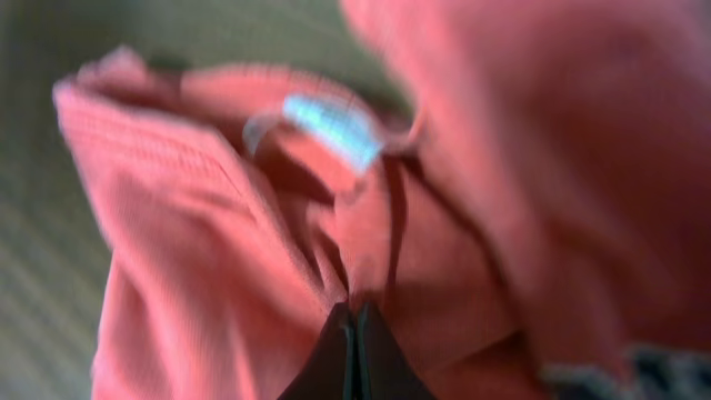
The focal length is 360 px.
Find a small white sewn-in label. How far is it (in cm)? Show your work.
Location: (331, 121)
Edge pixels: (320, 141), (347, 107)
Size in the image = sqrt((347 - 320)^2 + (141 - 107)^2) = 43 px
Actual size: about 1.6 cm
Distance from the camera = focal length * actual size / size in the image = 360 * 1.6 / 43 = 13.4 cm
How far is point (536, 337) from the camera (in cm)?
10.5
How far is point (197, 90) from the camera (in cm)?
14.9
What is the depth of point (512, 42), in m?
0.129
